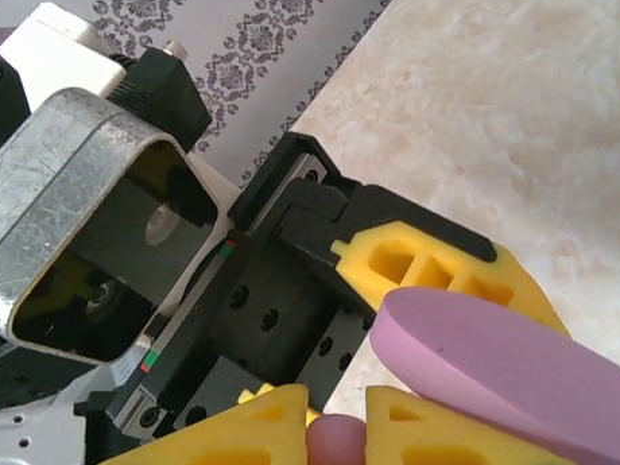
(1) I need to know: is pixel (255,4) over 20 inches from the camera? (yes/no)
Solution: yes
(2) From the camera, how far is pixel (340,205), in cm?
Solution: 14.0 centimeters
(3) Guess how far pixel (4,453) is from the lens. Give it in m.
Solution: 0.357 meters
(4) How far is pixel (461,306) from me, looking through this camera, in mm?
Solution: 103 millimeters
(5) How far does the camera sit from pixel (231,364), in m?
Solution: 0.131 meters
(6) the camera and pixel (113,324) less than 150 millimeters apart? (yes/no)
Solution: yes
